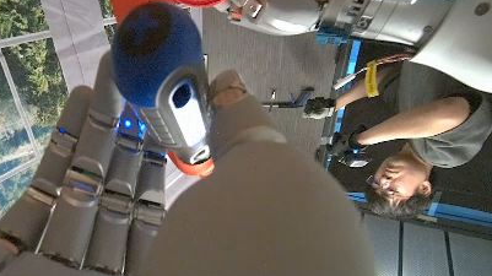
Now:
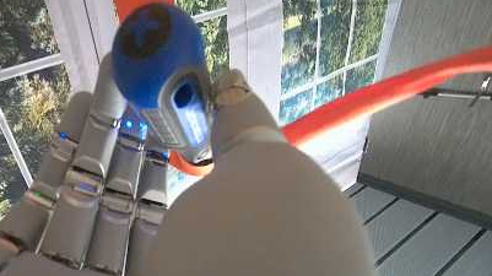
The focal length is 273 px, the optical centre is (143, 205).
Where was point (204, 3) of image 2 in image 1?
[24, 25]
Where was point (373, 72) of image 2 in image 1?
hidden
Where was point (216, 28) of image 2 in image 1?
[43, 50]
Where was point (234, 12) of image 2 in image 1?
[59, 36]
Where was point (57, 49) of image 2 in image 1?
out of view
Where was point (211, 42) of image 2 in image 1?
[41, 63]
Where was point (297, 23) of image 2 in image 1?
hidden
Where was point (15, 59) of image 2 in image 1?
out of view
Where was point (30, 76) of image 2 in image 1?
out of view
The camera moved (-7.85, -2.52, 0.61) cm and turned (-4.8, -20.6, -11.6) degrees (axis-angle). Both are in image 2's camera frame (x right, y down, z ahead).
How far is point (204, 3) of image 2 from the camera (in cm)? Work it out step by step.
Match in image 1: (24, 25)
Lens distortion: small, but non-square pixels can throw off triangulation
Estimated depth ≈ 49.7 cm
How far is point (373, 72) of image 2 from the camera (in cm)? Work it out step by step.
Match in image 1: hidden, so can't triangulate
Estimated depth ≈ 80.6 cm
